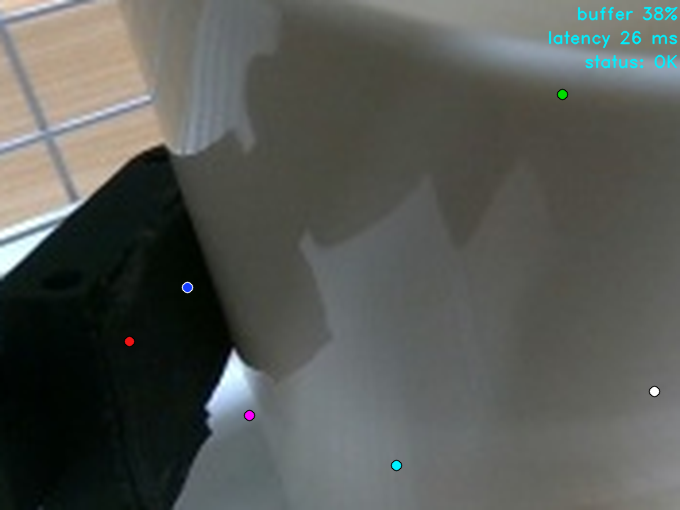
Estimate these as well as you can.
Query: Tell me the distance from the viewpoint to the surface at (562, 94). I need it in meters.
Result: Around 0.033m
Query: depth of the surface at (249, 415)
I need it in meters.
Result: Around 0.149m
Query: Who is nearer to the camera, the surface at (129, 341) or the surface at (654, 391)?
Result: The surface at (654, 391)
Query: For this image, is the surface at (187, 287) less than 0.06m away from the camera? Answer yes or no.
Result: No
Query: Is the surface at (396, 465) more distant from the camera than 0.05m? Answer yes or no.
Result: Yes
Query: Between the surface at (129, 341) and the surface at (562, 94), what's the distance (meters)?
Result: Around 0.051m
